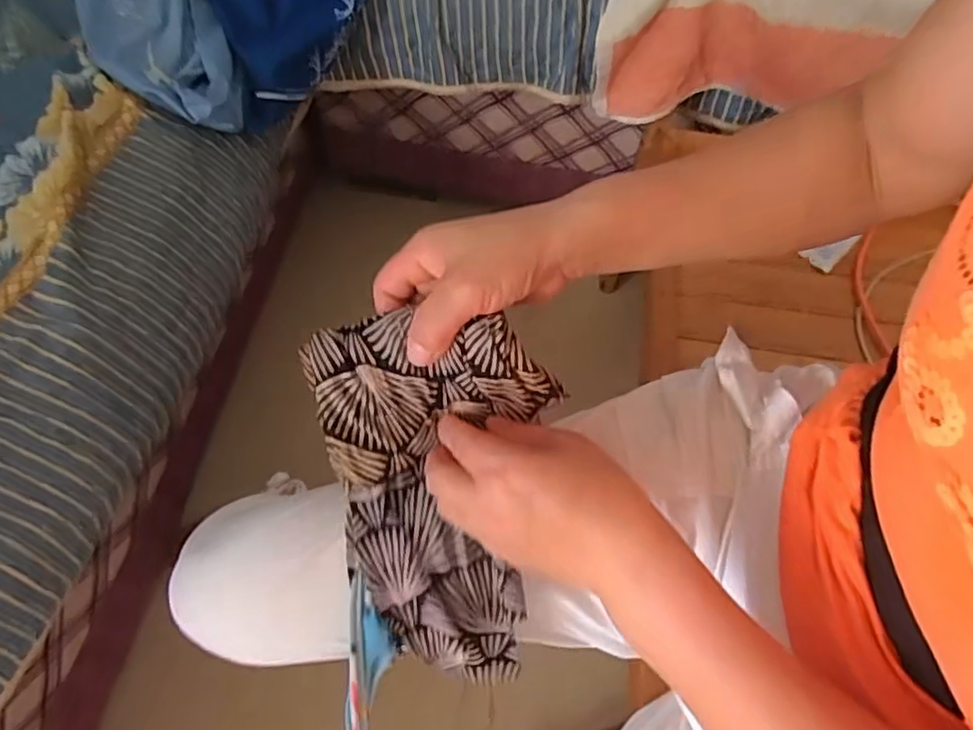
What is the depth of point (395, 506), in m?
0.344
